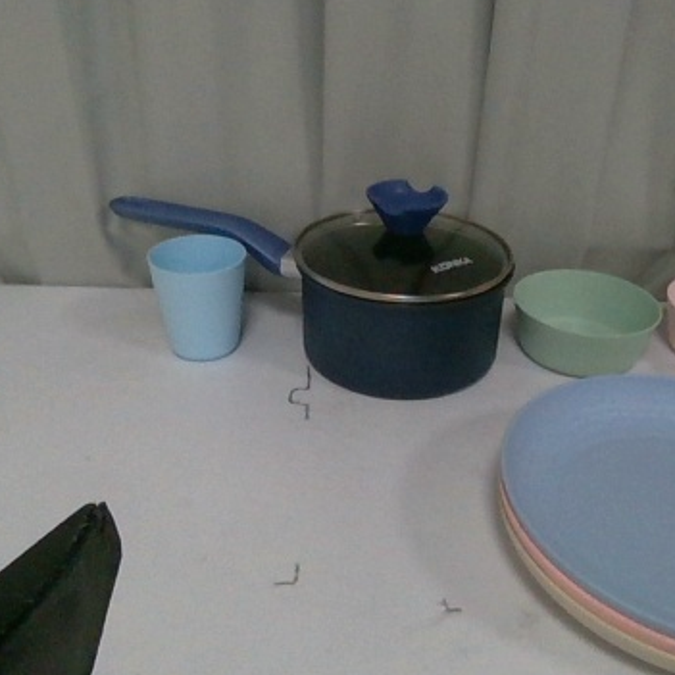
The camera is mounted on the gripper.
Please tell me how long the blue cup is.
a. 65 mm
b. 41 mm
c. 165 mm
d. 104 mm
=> d
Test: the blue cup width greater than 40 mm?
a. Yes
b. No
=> a
